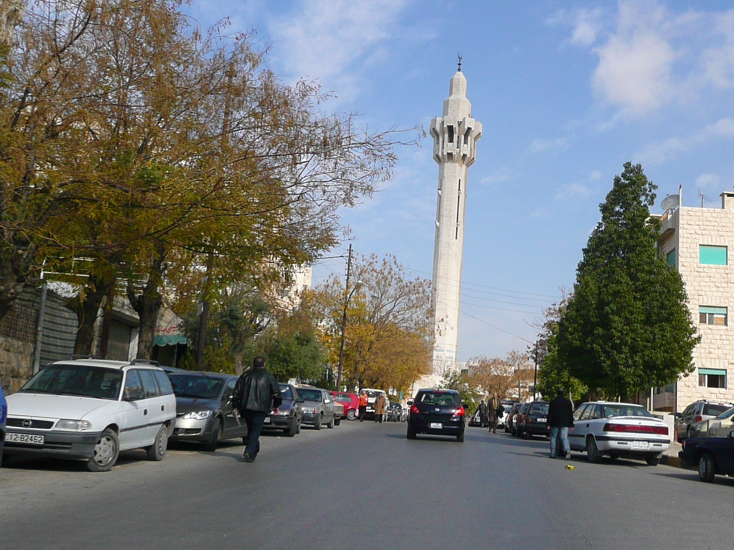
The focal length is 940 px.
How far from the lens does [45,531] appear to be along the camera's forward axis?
8656 mm

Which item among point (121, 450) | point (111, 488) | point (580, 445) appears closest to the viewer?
point (111, 488)

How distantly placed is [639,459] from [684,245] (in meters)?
24.2

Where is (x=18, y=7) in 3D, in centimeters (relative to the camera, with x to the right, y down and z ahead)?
(-561, -434, 1551)

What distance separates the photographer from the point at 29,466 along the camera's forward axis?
14607mm

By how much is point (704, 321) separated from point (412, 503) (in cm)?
3943

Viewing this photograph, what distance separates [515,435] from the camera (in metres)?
43.6

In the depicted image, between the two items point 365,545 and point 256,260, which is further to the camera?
point 256,260

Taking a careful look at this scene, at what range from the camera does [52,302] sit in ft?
85.9

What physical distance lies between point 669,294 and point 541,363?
30249 millimetres

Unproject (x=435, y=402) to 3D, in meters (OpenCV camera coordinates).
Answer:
(2.12, 3.91, 29.14)

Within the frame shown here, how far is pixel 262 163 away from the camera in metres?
18.1

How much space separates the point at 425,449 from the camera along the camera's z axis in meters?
24.4

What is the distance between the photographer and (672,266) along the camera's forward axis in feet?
157

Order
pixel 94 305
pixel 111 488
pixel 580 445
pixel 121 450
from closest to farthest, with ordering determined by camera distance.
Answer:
pixel 111 488, pixel 121 450, pixel 94 305, pixel 580 445

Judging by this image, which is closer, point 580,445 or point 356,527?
point 356,527

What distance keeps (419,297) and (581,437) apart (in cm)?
4423

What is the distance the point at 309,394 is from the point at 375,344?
102 feet

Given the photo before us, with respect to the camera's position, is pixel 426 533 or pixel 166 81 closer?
pixel 426 533

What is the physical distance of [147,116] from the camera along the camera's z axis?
53.4 ft

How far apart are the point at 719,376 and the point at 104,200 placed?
39.3 meters

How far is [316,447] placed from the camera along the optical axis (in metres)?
23.6

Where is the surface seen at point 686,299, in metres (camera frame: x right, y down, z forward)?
(15.27, 1.22, 44.12)
